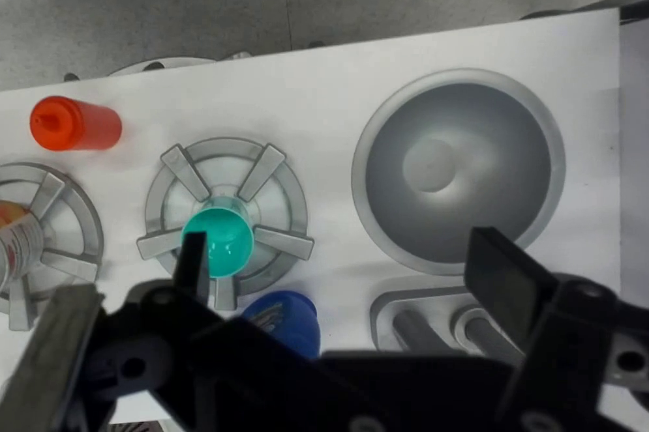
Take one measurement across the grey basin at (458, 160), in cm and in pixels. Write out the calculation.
Actual size ≈ 16.5 cm
Edges: (357, 209), (557, 128)
Size in pixels = sqrt((557 - 357)^2 + (209 - 128)^2) = 216 px
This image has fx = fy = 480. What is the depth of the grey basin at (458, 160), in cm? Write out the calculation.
Depth = focal length * actual size / size in pixels = 480 * 16.5 / 216 = 36.7 cm
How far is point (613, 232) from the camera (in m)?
0.383
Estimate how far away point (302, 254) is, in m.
0.377
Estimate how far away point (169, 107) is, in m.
0.383
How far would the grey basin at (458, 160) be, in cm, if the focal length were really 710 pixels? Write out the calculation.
Depth = focal length * actual size / size in pixels = 710 * 16.5 / 216 = 54.2 cm
